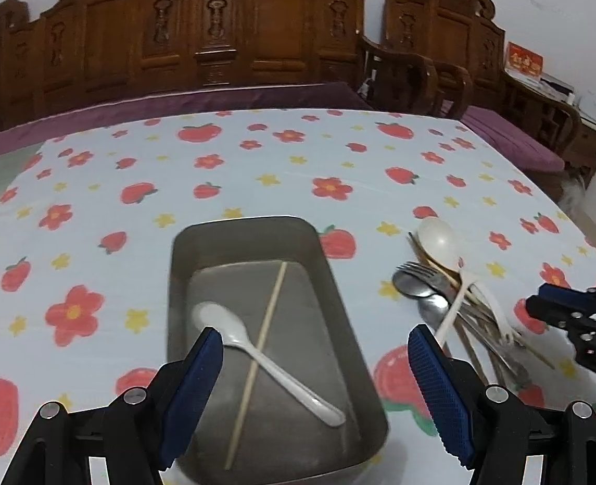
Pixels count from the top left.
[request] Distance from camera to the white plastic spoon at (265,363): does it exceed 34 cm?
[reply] No
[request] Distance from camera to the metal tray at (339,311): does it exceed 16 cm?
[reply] Yes
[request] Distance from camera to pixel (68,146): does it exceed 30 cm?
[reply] Yes
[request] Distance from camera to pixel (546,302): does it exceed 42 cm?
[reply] No
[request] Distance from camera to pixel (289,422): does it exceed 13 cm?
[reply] Yes
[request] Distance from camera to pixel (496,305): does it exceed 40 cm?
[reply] No
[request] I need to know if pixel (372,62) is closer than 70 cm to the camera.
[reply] No
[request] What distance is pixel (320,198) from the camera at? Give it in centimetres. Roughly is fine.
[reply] Around 40 cm
